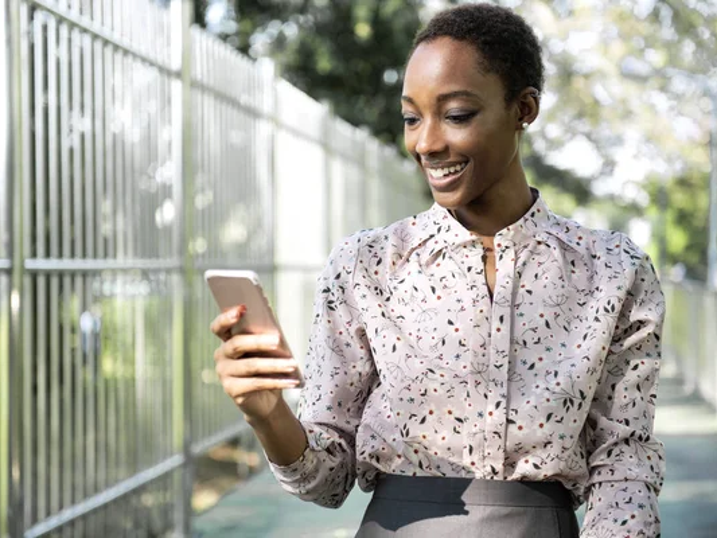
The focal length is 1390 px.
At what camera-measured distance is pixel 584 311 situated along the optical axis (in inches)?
98.5

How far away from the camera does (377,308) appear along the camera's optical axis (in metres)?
2.53

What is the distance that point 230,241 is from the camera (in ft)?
29.4

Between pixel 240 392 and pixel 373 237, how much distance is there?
0.62 meters

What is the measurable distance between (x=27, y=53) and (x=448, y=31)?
3106mm

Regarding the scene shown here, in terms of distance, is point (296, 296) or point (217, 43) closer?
point (217, 43)

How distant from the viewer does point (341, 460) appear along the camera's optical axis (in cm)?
251

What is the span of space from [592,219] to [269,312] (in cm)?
3931

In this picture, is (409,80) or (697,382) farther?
(697,382)

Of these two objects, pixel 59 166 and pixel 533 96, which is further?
pixel 59 166

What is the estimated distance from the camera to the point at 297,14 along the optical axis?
19.6 m

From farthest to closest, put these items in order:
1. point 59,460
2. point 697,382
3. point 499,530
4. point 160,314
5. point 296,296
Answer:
point 697,382 > point 296,296 > point 160,314 > point 59,460 > point 499,530

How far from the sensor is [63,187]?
18.7 ft

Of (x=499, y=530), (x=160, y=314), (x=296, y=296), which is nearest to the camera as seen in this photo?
(x=499, y=530)

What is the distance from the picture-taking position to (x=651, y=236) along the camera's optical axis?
45.9 metres

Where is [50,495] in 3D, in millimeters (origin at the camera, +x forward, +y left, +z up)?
(5519, 1225, -901)

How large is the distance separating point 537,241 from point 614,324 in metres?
0.23

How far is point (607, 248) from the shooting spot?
2568 millimetres

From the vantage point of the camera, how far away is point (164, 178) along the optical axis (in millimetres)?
7383

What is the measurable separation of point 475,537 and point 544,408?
25 cm

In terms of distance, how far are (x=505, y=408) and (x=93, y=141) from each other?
4036 mm

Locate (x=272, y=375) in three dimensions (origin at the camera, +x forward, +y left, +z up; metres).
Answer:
(2.10, 0.13, -0.16)

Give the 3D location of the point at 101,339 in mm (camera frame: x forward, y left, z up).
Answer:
(6156, 1139, -313)
